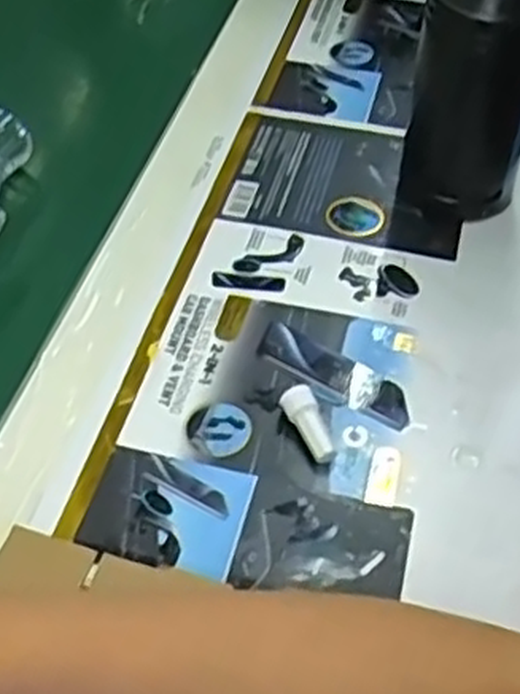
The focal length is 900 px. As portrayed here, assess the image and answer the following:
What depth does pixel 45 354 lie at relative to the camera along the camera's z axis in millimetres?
601

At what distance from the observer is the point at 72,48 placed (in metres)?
1.41

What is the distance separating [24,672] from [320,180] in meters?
0.49

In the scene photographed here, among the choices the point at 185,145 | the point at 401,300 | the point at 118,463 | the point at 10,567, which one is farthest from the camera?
the point at 185,145

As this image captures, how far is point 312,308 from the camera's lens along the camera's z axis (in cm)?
62.7

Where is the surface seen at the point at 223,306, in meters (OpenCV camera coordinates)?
(-0.026, -0.029, 0.631)

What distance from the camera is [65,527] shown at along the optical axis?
51.5 centimetres

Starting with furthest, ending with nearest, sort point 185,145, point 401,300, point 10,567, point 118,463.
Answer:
point 185,145 > point 401,300 > point 118,463 > point 10,567

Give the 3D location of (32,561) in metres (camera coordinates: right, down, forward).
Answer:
(-0.127, 0.119, 0.500)

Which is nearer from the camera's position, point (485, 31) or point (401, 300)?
point (485, 31)

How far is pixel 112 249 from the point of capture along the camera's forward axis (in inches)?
26.29

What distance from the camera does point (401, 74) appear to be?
817mm

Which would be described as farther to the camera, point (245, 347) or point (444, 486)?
point (245, 347)

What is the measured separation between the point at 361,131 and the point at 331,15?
0.612 feet

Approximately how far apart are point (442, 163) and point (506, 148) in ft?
0.17

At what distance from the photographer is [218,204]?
0.71 metres

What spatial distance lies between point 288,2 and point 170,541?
600 mm

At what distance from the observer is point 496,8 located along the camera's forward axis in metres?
0.56

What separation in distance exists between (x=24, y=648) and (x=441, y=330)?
15.28 inches

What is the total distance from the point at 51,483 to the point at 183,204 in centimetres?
26.5

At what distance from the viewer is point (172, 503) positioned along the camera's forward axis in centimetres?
52.7

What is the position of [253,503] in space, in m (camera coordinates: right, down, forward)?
(-0.004, 0.092, 0.528)
